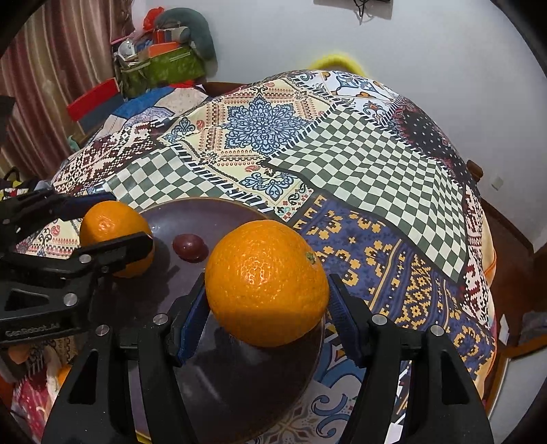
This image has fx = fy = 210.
- For a two-finger grasp, how wide is the orange (meters)?
- 0.055 m
- Identify the one closer to the camera: the dark plate or the small dark-red fruit.
- the dark plate
- Using depth, how far is the orange located at [267, 283] from the small dark-red fruit located at [190, 247] (meters)?
- 0.092 m
- what depth is the orange at
In meters, please.
- 0.081 m
